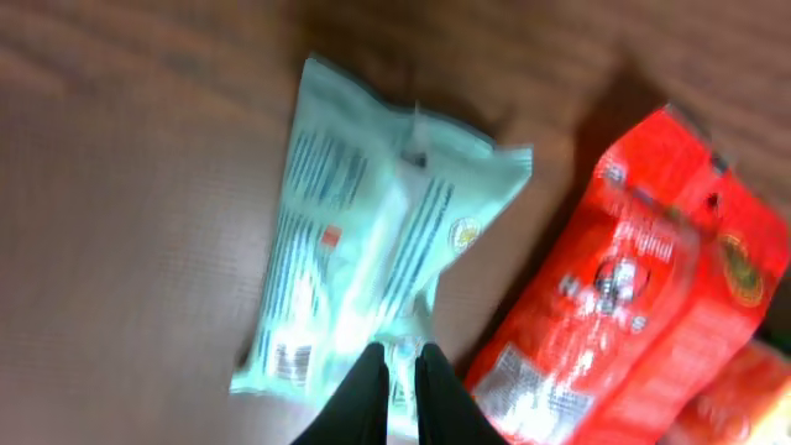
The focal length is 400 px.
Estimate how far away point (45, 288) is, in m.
0.15
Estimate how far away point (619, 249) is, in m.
0.15
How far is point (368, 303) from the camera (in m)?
0.14
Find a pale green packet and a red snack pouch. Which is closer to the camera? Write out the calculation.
Pale green packet: pixel (402, 183), depth: about 12.9 cm
Red snack pouch: pixel (638, 310), depth: about 15.0 cm
Depths: 12.9 < 15.0
Answer: pale green packet
